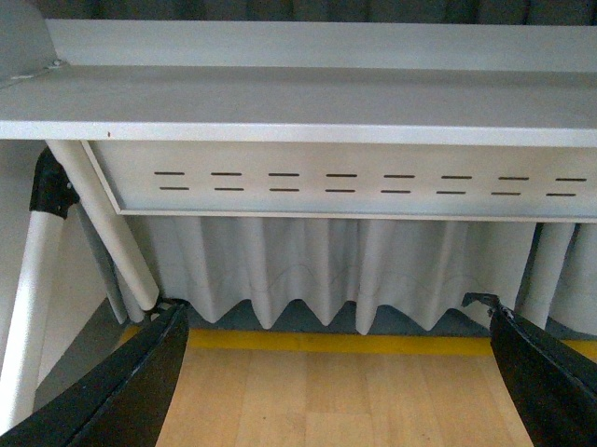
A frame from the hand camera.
The distance from the camera to the wooden floor at (336, 392) is 72.9 cm.
Relative to the camera, the surface at (172, 274) is deeper than the surface at (549, 427) by 72.1 cm.
From where the picture was taken, the surface at (354, 316) is about 85.1 cm away.
The distance from the camera to the surface at (418, 216) is 60.3 cm.
